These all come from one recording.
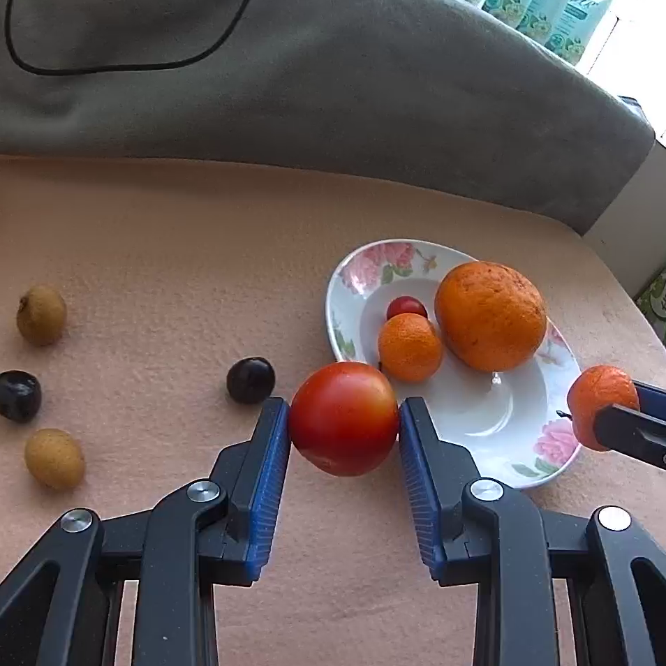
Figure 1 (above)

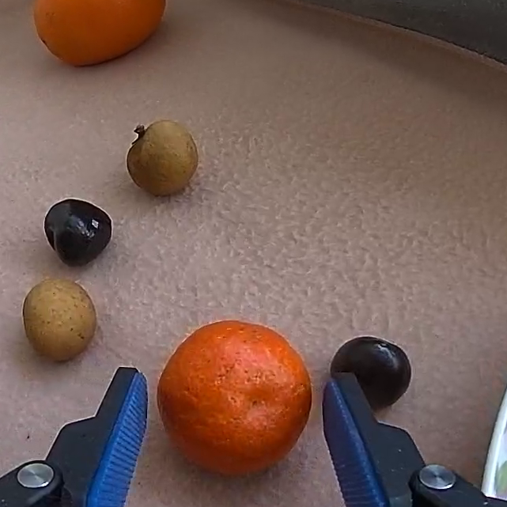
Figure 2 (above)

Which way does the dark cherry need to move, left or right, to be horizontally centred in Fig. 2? left
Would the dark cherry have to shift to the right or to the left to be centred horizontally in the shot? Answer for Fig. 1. right
